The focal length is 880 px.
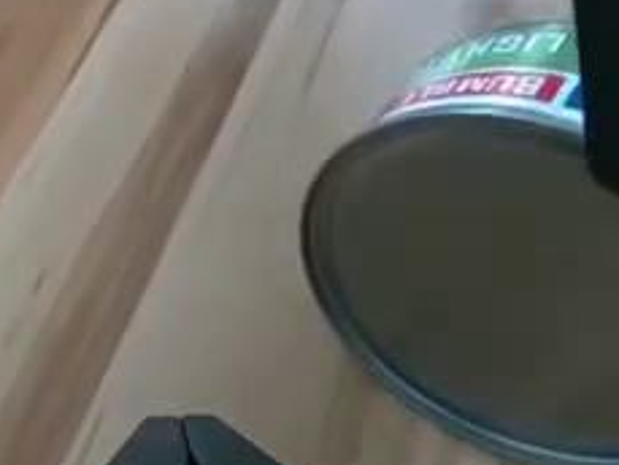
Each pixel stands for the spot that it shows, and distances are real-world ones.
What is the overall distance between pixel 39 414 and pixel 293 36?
139 millimetres

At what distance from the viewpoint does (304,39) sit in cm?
26.5

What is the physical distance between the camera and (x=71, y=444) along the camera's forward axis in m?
0.175

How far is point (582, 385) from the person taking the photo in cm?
16.6

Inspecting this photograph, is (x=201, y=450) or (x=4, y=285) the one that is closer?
(x=201, y=450)

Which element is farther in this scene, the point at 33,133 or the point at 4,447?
the point at 33,133

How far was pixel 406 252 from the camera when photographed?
6.45 inches

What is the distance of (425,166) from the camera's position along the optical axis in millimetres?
150

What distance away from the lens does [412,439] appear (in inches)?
7.71

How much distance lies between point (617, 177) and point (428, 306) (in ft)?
0.166

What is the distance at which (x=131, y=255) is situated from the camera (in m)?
0.207

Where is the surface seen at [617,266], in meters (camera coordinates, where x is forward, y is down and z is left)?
(0.148, 0.006, -0.046)

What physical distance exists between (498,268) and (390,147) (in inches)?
1.11

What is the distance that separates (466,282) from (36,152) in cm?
11.6

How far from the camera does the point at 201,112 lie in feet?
0.786

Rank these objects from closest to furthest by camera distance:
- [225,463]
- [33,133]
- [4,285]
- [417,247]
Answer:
[225,463]
[417,247]
[4,285]
[33,133]

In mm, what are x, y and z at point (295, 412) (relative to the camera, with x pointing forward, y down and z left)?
(193, 39, 3)

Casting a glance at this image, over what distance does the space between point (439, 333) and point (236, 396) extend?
47 millimetres

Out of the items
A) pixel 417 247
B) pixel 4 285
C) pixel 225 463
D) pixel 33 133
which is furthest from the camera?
pixel 33 133

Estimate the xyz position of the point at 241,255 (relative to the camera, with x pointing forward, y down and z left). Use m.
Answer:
(0.214, 0.006, 0.017)

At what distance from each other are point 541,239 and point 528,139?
0.019m

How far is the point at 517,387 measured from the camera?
0.174 m
